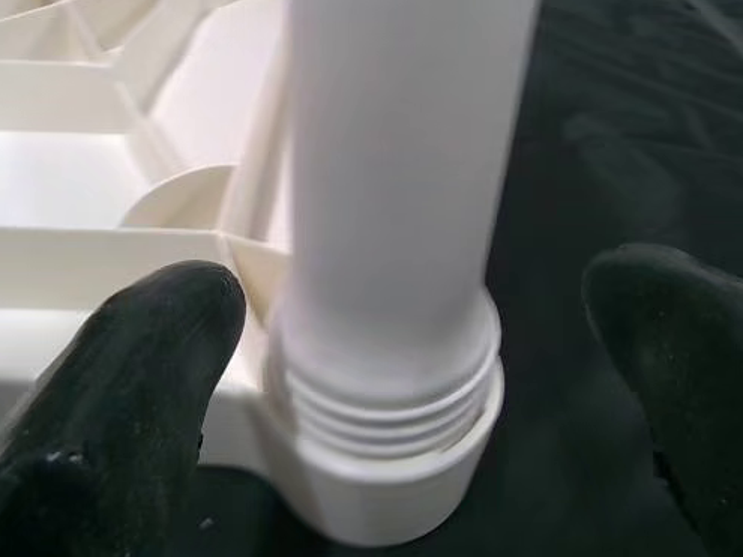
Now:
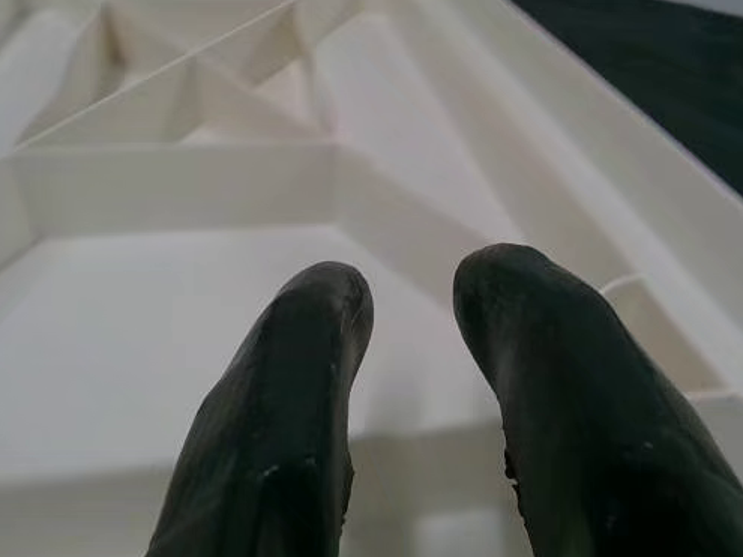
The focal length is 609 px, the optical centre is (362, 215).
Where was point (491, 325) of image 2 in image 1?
on the gripper
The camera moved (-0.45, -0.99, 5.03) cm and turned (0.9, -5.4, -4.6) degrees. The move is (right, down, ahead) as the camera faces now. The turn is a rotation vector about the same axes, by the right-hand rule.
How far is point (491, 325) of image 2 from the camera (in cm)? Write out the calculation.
Match in image 1: it moves with the camera, so can't triangulate
Depth ≈ 8.5 cm
